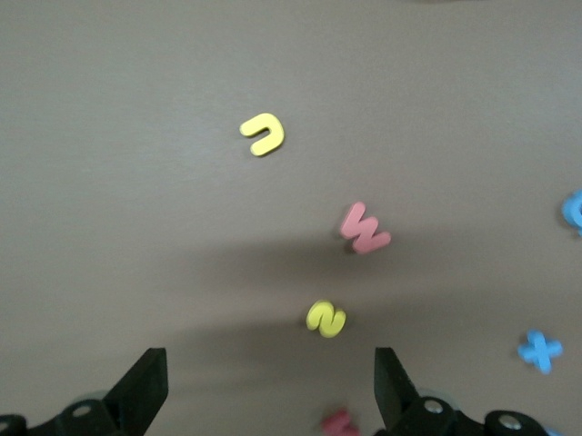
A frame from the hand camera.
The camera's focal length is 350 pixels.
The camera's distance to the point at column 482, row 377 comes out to 26 cm.
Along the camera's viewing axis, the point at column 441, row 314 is 26 cm out.
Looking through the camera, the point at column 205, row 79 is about 23 cm away.
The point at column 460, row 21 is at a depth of 24 cm.
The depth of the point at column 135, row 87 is 23 cm.
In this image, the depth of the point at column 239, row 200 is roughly 24 cm.
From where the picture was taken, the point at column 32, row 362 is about 24 cm away.
